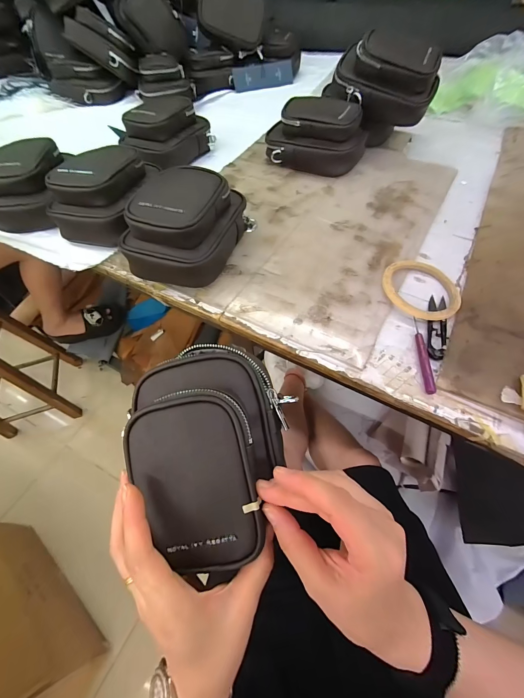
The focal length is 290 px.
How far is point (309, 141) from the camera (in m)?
0.484
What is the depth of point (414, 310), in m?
0.359
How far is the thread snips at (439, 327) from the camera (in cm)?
33.4
